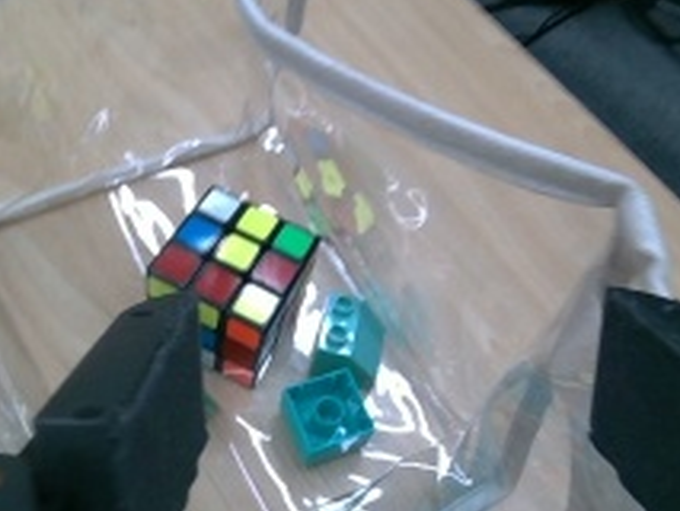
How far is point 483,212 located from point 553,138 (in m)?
0.092

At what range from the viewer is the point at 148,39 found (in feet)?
1.462

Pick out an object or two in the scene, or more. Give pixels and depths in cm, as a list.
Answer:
- cube [234, 279]: 28.7 cm

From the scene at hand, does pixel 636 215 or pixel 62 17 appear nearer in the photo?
pixel 636 215

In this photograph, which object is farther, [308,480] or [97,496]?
[308,480]

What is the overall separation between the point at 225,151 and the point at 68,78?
0.106 metres

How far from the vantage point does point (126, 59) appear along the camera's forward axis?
43.2 centimetres

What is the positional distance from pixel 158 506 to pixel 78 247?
0.297 meters

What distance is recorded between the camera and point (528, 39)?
1654 mm

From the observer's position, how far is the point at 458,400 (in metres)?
0.338

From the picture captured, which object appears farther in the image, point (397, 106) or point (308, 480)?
point (308, 480)

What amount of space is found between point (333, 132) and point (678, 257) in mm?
224

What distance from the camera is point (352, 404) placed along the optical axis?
0.308 meters

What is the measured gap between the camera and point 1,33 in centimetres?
42.7

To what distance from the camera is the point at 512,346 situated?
363mm

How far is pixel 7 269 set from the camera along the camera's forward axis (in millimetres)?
334

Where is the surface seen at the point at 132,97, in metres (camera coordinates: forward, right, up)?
(0.414, -0.122, 0.093)

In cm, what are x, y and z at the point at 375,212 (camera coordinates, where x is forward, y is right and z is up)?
(39.6, 2.0, 2.4)
